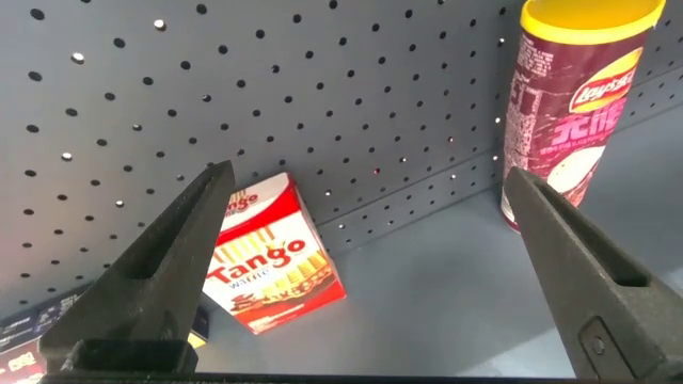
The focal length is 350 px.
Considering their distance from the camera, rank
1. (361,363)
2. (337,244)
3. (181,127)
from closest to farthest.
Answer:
1. (181,127)
2. (361,363)
3. (337,244)

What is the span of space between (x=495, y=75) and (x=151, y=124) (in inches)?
10.95

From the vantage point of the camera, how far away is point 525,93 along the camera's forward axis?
0.798 feet

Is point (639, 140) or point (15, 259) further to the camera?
point (639, 140)

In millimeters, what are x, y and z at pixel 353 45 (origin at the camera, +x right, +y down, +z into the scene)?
(9, -106, 246)

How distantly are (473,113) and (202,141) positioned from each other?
23.7cm

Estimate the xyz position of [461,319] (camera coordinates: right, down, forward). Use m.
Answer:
(0.107, 0.111, 0.311)

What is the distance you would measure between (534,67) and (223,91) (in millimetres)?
206

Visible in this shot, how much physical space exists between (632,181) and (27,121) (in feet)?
1.69

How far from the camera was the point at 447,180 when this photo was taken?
369 millimetres

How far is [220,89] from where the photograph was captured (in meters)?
0.23

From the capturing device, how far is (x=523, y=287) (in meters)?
0.32

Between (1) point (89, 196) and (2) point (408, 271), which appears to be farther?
(2) point (408, 271)

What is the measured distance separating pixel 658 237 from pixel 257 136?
0.36 m

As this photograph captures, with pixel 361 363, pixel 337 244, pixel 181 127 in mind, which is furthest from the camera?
pixel 337 244

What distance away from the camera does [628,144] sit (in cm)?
39.2

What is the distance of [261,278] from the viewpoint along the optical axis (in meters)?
0.29

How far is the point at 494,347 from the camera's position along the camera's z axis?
288mm

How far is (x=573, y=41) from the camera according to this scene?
201 millimetres

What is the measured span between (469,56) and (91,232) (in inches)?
13.06

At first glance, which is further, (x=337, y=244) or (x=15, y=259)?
(x=337, y=244)

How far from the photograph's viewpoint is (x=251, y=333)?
0.35 metres

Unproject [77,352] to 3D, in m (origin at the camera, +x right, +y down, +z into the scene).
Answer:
(-0.047, 0.028, 0.062)
